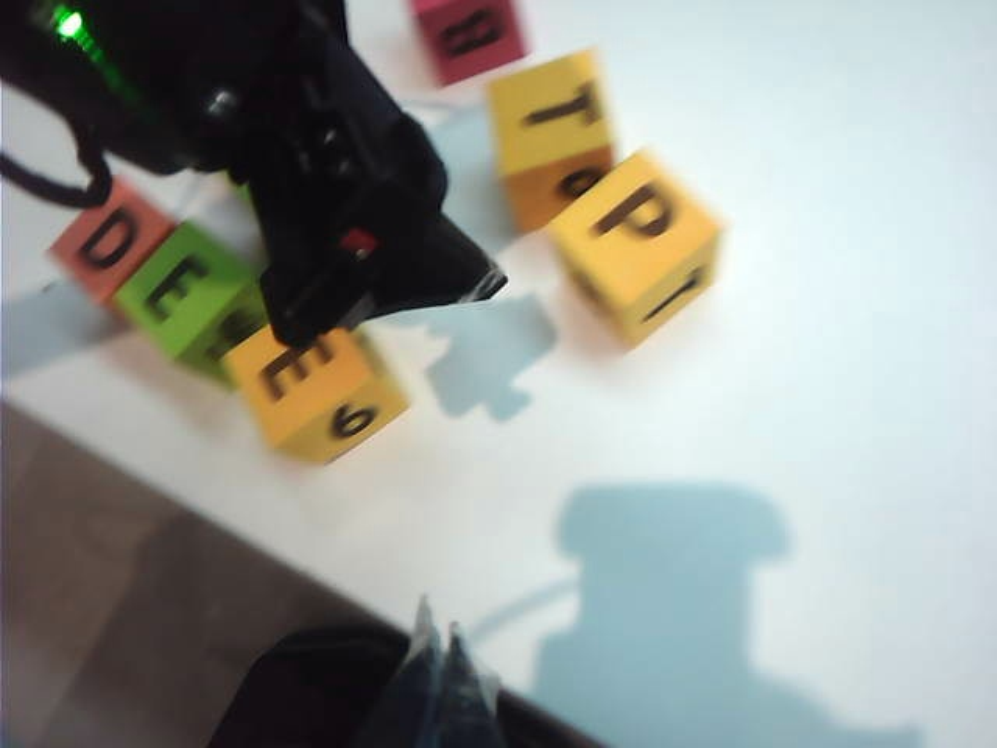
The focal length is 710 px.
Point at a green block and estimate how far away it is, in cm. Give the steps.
Position in the image: (192, 296)
Opposite edges: (163, 349), (241, 262)
Size in pixels = √((241 − 163)² + (349 − 262)²) = 117 px
Physical size ≈ 5.2 cm
Distance = focal length × physical size ÷ size in pixels = 710 × 5.2 ÷ 117 = 31.6 cm
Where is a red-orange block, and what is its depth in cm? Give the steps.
Position in the image: (105, 245)
Opposite edges: (75, 278), (145, 201)
Size in pixels = √((145 − 75)² + (278 − 201)²) = 104 px
Physical size ≈ 4.9 cm
Distance = focal length × physical size ÷ size in pixels = 710 × 4.9 ÷ 104 = 33.5 cm
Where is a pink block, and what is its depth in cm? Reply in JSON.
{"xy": [472, 38], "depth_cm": 35.7}
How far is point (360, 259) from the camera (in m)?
0.168
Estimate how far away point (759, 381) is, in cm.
30.2
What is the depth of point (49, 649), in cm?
121.2
